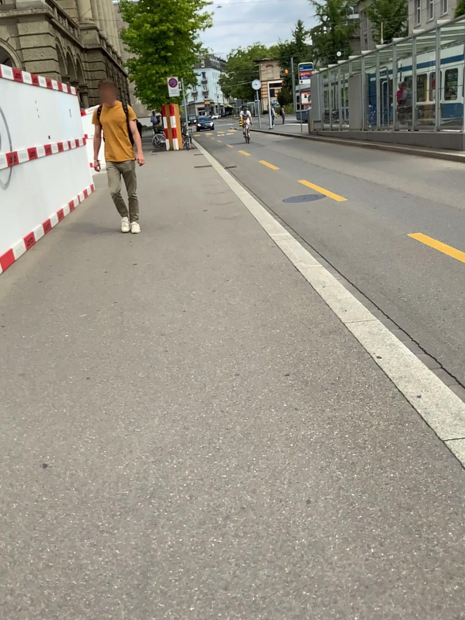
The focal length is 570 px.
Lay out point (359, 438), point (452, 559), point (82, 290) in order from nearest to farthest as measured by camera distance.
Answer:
point (452, 559)
point (359, 438)
point (82, 290)

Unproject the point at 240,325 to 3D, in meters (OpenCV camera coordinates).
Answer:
(0.06, 0.11, 3.94)

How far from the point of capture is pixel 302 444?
2.52 metres

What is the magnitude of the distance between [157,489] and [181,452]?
271 mm

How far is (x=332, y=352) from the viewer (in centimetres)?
342

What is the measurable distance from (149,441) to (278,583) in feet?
3.34

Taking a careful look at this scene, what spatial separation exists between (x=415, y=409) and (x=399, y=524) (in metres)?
0.84

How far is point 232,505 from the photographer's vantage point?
2.15 m

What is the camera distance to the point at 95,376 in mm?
3314

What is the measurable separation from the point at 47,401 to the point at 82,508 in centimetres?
100

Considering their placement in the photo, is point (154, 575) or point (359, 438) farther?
point (359, 438)

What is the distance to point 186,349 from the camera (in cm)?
360

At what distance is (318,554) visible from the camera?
189 cm

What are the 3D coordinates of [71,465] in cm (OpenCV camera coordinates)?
(-69, 67, 248)

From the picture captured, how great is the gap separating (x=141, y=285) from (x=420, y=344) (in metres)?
2.43

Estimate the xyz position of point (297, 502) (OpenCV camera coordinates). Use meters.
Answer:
(0.24, 0.72, 2.14)

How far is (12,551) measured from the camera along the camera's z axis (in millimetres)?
2013

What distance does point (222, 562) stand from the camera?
1887mm

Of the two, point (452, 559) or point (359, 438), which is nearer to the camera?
point (452, 559)

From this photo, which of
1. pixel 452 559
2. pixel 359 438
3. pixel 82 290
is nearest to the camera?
pixel 452 559

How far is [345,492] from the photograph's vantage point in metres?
2.18

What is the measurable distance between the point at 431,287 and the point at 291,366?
191 centimetres
